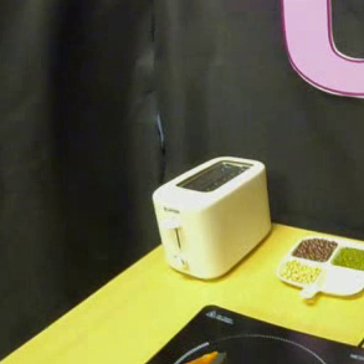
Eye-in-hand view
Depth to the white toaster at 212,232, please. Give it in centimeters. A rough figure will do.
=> around 62cm
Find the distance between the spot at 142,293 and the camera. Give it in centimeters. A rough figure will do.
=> around 65cm
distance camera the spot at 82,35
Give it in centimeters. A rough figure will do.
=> around 76cm
